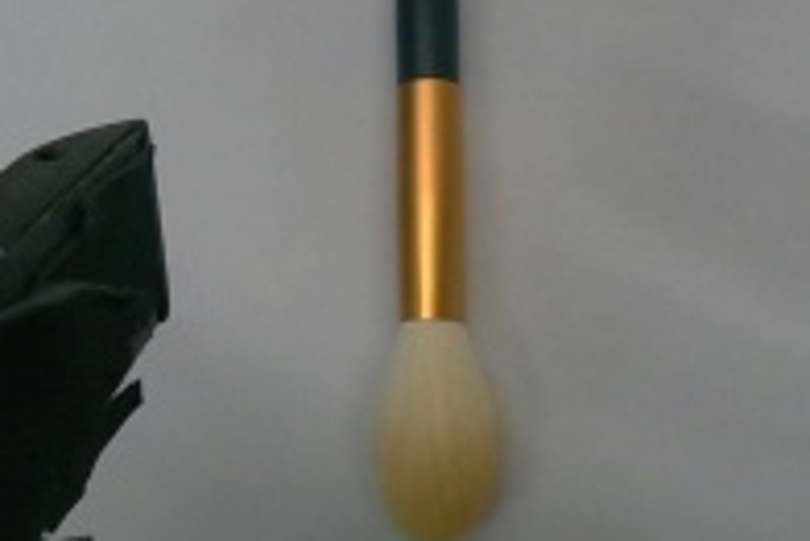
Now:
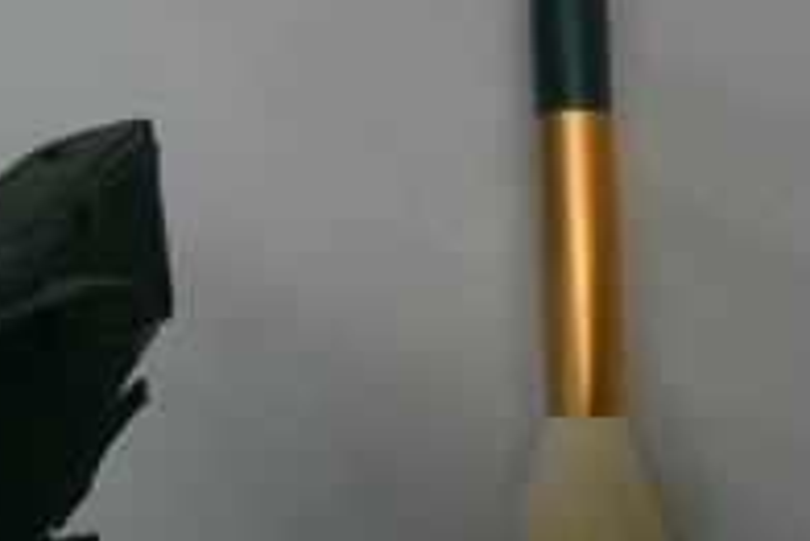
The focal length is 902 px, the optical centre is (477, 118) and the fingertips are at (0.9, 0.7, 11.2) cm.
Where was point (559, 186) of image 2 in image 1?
[413, 139]
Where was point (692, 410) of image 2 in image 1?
[523, 320]
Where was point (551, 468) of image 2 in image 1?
[401, 364]
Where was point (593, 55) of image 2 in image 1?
[443, 35]
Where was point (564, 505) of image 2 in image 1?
[410, 393]
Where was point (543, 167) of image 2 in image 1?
[401, 125]
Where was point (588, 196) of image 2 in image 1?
[436, 145]
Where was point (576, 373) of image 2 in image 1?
[423, 285]
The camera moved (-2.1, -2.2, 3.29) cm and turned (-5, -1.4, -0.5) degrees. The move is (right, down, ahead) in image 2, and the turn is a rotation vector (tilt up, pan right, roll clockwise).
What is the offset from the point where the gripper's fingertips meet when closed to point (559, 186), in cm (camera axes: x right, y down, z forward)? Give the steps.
In image 1: (413, 139)
Lens distortion: small
Corrected for the turn = (413, 139) rotated by (5, 1.4, 0.5) degrees = (435, 60)
Disparity in y = 60 - 186 = -126 px
Pixels from centre = 60 - 118 = -58 px
Depth = (focal length * move down - pixels from centre * move ahead) / disparity = (902 * (-2.2) - (-58) * 3.29) / (-126) = (-1984.4 - (-190.82)) / (-126) = -1793.58 / (-126) = 14.2 cm
Right of the camera = (x - centre x) * depth / focal length = (559 - 477) * 14.2 / 902 = 1.3 cm
Down from the camera = (y - centre y) * depth / focal length = (186 - 118) * 14.2 / 902 = 1.1 cm
Offset = (right, down, depth) - fingertips = (1.3, 1.1, 14.2) - (0.9, 0.7, 11.2) = (0.4, 0.4, 3.0) cm
Between the fingers? no
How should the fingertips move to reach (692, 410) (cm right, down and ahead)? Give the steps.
In image 1: (523, 320)
Lens distortion: small
Corrected for the turn = (523, 320) rotated by (5, 1.4, 0.5) degrees = (543, 239)
Disparity in y = 239 - 410 = -171 px
Pixels from centre = 239 - 118 = 121 px
Depth = (focal length * move down - pixels from centre * move ahead) / disparity = (902 * (-2.2) - 121 * 3.29) / (-171) = (-1984.4 - 398.09) / (-171) = -2382.49 / (-171) = 13.9 cm
Right of the camera = (x - centre x) * depth / focal length = (692 - 477) * 13.9 / 902 = 3.3 cm
Down from the camera = (y - centre y) * depth / focal length = (410 - 118) * 13.9 / 902 = 4.5 cm
Offset = (right, down, depth) - fingertips = (3.3, 4.5, 13.9) - (0.9, 0.7, 11.2) = (2.4, 3.8, 2.7) cm
Between the fingers? no
